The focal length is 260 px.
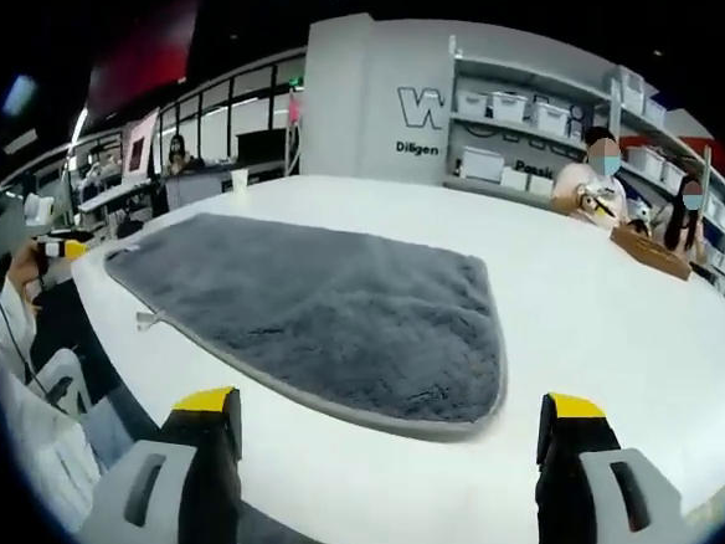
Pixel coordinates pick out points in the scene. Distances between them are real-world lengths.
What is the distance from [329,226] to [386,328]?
13.54 inches

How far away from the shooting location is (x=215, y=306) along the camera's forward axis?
27.2 centimetres

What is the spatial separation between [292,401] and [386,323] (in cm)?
11.9

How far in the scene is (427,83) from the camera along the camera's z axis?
7.220ft

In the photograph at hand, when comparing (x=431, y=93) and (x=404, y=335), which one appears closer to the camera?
(x=404, y=335)

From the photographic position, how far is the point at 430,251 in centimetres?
42.5

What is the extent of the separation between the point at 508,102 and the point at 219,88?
15.711 feet

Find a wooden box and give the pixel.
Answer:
(651, 250)

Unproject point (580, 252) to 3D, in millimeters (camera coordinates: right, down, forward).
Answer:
(558, -53, 505)

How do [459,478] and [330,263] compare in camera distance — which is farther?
[330,263]

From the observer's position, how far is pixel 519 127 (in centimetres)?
158.3

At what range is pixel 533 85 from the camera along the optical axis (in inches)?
64.76

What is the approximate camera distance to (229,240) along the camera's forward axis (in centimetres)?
45.5

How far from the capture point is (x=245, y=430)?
150 mm

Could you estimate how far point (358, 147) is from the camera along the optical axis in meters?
2.66

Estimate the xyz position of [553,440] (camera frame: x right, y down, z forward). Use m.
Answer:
(0.064, 0.058, 0.058)

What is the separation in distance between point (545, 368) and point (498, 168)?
2.33 m

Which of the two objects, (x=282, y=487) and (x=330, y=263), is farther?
(x=330, y=263)
